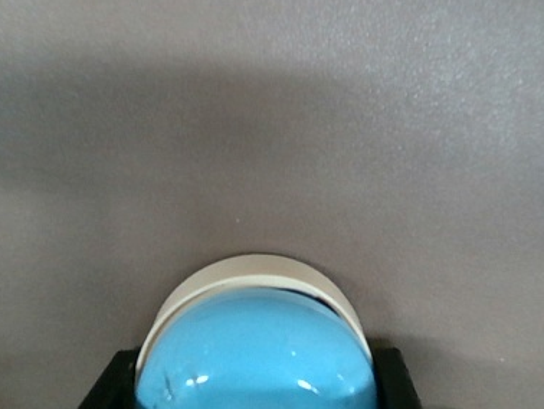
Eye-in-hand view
From the viewpoint of this photo, point (209, 186) is 14.9 centimetres away.
The depth of point (403, 146) is 14.5 centimetres.
Straight-line distance, point (209, 186) to point (134, 133): 2.4 centimetres.
Measured from the camera, point (84, 163) is 14.9 centimetres away.
Point (134, 133) sits 14.7 centimetres from the camera.
The camera is separated from point (203, 252) by 15.3 centimetres.
Measured from the camera, point (97, 159) is 14.8 centimetres away.
Judging by eye, point (210, 249) is 15.3 centimetres from the camera.
